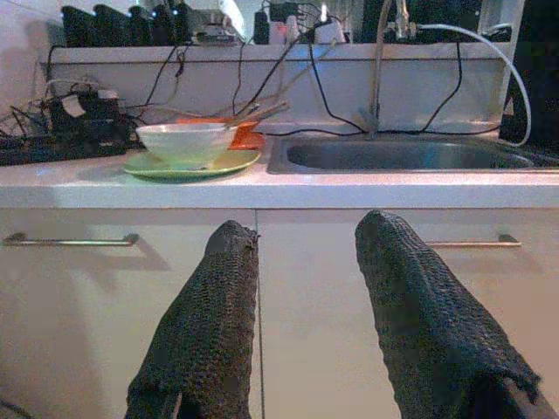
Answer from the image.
Depth estimate for the tap at pixel 377,61, please. Reply in plain English.
Its depth is about 85.2 centimetres.
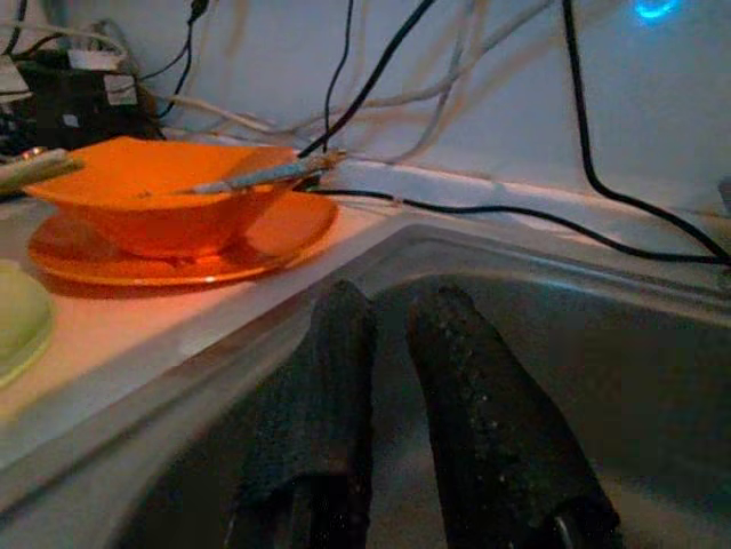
Depth estimate for point 21,413, please. Reply in plain English.
Its depth is about 17.4 centimetres.
